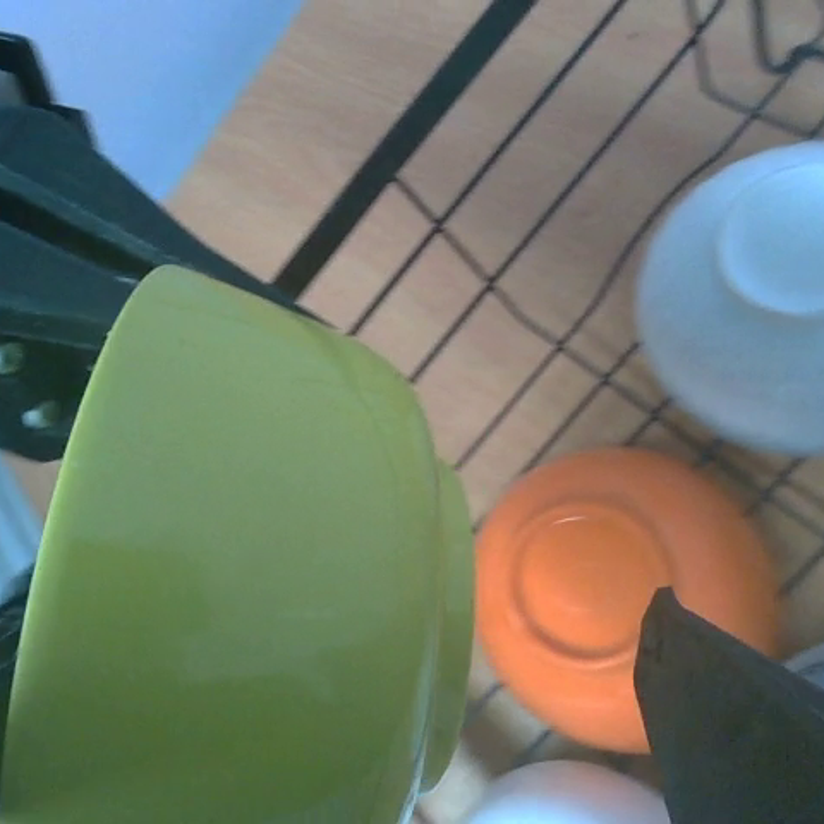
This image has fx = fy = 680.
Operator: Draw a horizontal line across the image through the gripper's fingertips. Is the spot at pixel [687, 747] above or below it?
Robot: below
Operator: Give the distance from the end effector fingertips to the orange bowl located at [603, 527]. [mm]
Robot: 154
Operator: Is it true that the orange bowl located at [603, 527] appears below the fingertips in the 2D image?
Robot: no
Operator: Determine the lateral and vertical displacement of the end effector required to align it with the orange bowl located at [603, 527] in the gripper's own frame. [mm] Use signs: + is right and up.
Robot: (78, -64)
